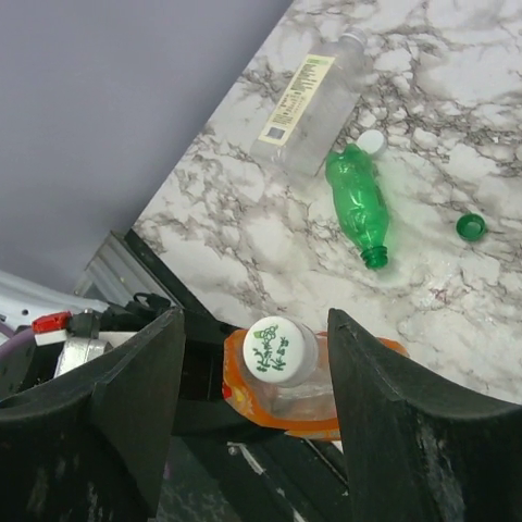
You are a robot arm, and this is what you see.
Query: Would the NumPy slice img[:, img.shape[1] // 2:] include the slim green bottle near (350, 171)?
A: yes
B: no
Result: A
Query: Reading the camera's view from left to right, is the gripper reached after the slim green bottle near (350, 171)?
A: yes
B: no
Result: B
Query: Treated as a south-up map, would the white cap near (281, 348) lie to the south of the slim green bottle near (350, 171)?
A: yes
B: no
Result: B
